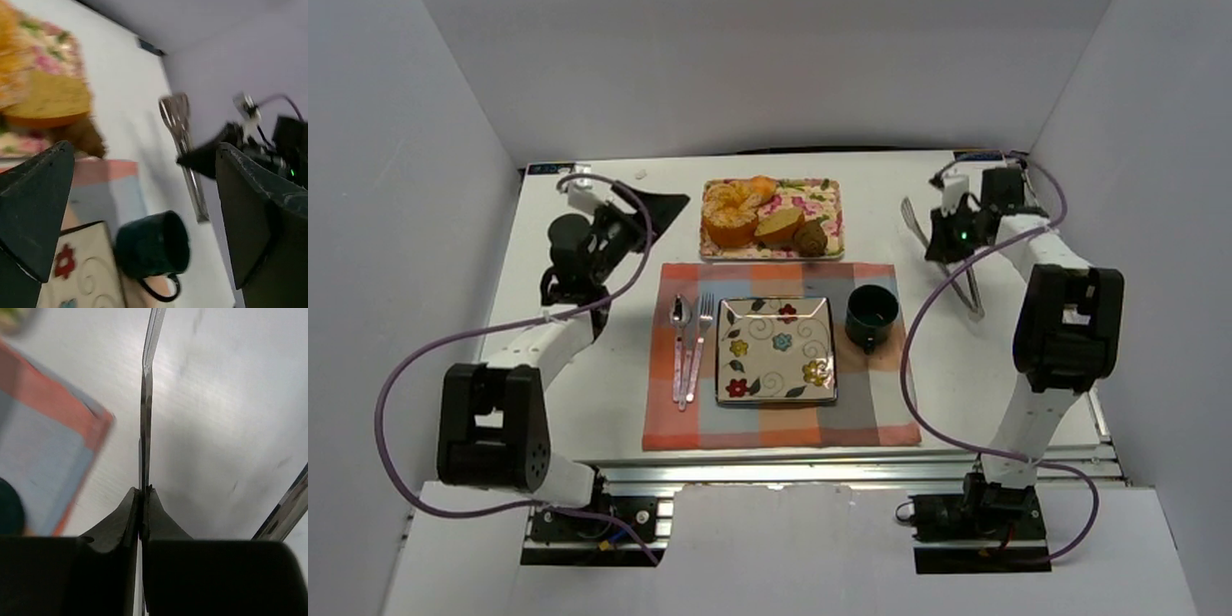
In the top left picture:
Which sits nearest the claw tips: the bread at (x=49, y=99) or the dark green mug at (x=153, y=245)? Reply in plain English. Pretty sure it's the bread.
